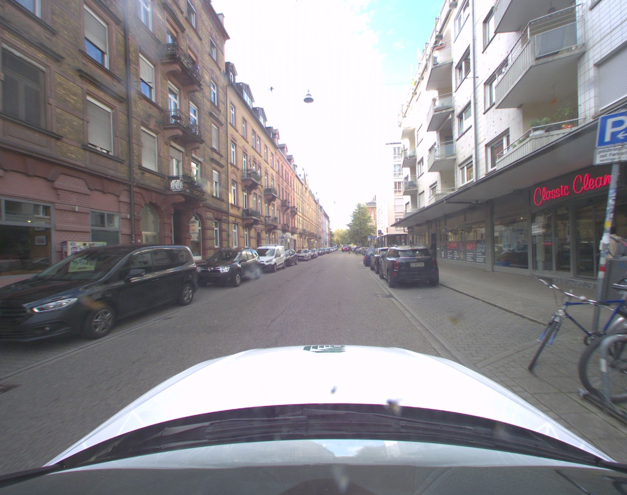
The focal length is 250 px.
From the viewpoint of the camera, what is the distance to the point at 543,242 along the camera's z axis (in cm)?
900

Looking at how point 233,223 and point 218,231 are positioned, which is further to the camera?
point 233,223

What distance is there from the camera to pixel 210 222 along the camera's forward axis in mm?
18194

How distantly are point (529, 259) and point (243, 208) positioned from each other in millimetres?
21140

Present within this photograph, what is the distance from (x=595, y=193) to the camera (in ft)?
22.0

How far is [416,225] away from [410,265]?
16.3m

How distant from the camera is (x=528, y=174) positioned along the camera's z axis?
7.87m

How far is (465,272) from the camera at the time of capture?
12.0m

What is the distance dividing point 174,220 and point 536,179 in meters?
17.2

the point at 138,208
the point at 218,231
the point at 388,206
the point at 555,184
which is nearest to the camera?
the point at 555,184

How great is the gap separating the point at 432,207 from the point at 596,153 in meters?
11.8

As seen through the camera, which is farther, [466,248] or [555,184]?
[466,248]

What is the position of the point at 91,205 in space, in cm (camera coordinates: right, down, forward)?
(-838, -157, 990)

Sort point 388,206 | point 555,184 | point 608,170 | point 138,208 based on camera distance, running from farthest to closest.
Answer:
point 388,206 → point 138,208 → point 555,184 → point 608,170

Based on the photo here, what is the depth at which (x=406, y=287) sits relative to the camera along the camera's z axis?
9300 mm

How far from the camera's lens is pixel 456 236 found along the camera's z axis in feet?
61.1

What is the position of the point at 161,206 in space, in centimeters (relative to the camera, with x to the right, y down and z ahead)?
(-780, -205, 1332)

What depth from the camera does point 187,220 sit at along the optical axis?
15.3 meters

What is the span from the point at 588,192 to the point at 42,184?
16.3 m

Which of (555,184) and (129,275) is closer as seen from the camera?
(129,275)

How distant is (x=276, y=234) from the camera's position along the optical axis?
3487 centimetres

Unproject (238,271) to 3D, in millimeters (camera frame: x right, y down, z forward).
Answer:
(-3270, 1049, 11187)

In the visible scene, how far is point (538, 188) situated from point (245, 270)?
472 inches
